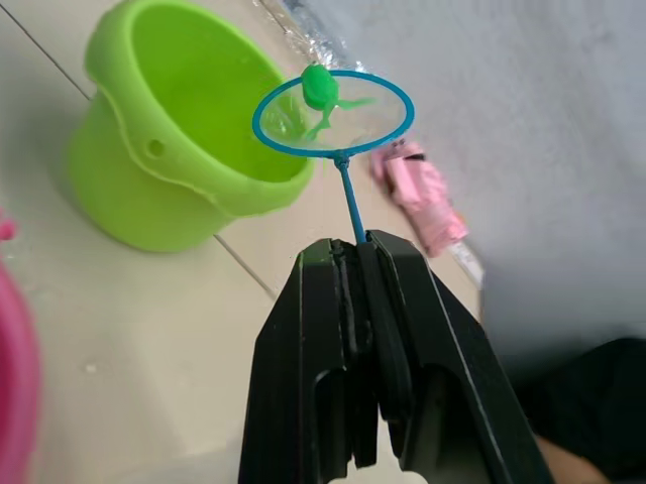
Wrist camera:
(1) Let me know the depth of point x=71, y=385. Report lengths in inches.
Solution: 7.0 in
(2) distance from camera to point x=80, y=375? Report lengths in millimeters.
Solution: 184 mm
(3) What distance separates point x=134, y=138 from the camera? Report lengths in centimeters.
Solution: 15.8 cm
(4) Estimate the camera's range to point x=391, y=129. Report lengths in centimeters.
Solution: 18.2 cm
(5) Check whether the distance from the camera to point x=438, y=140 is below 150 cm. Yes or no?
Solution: yes
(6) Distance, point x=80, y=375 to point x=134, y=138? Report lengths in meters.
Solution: 0.114 m
